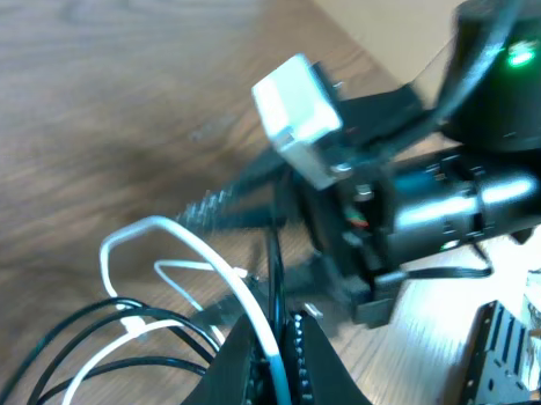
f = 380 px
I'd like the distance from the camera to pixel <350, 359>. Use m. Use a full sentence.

Along the camera's viewing axis, pixel <350, 359> is 0.38m out.

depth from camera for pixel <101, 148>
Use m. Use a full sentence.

The distance between the camera and pixel <101, 148> comes out to 0.38m.

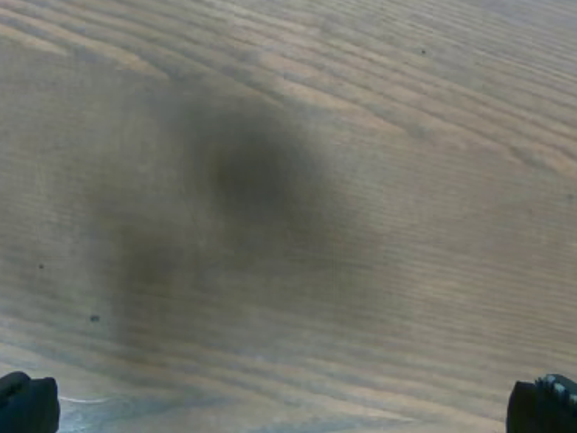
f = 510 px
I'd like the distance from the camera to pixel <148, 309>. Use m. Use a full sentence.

Along the camera's viewing axis, pixel <148, 309> is 0.27m out.

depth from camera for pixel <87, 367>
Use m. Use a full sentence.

The distance between the camera and pixel <87, 367> comes out to 0.25m.

